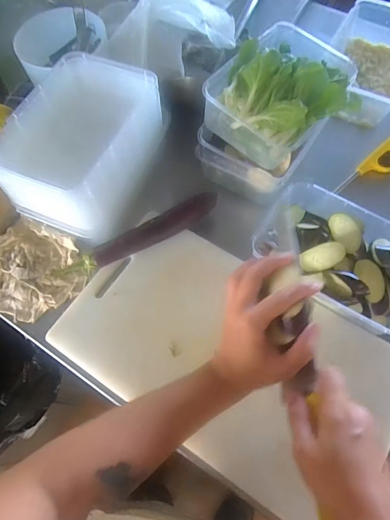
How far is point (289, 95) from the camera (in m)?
0.444
